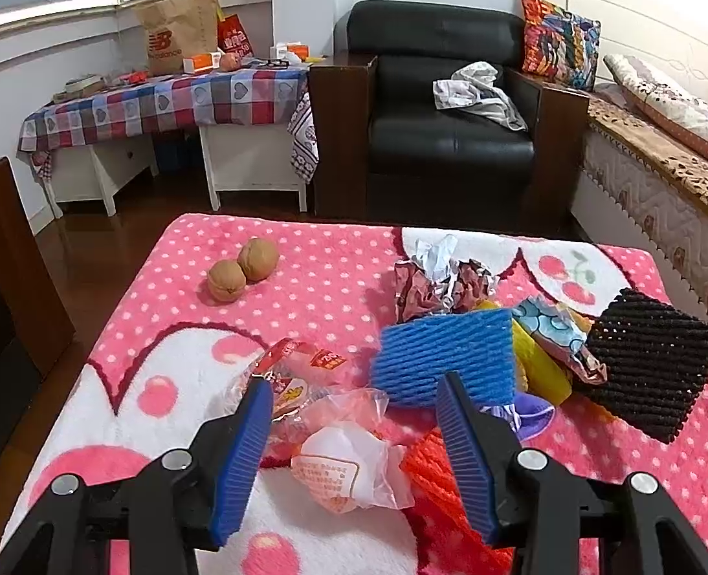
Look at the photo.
The range from the camera to the spot at pixel (19, 297) is 0.671 meters.
Out of the spot at pixel (124, 528) and the spot at pixel (277, 423), the one further from the camera is the spot at pixel (277, 423).
The distance between the camera and the spot at pixel (281, 268) comes out to 0.352 meters.
From the viewpoint of this photo, the spot at pixel (551, 398) is 0.228 meters away.
The estimated depth of the spot at pixel (140, 141) from the camera is 1.611 meters.
